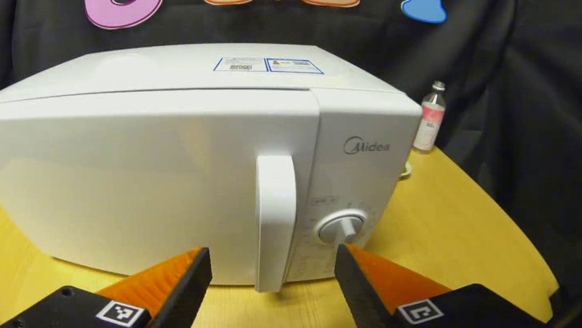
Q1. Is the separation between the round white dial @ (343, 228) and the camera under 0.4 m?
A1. Yes.

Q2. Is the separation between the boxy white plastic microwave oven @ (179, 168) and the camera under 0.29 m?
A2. Yes.

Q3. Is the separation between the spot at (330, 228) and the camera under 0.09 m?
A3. No.

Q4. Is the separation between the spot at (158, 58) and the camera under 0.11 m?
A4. No.

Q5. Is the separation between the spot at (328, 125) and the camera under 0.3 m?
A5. Yes.

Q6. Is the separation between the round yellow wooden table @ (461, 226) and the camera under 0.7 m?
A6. Yes.

